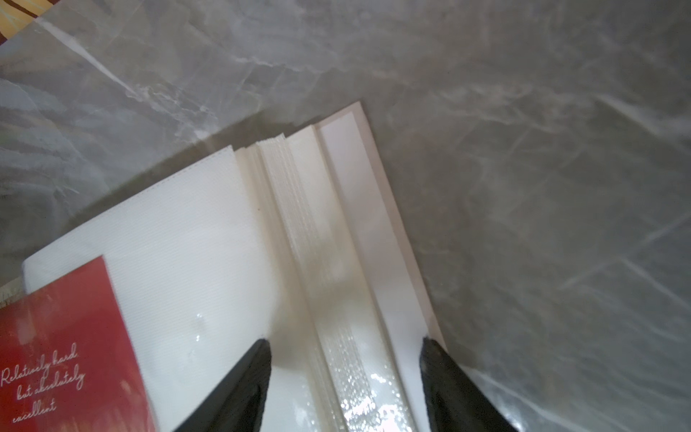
**The red card seen at (70, 378) — how far ahead of the fingertips along the approach axis? Use centimetres.**
1.4 cm

**Which way is the red card seen at (70, 378), left or right of the gripper jaws?**
left

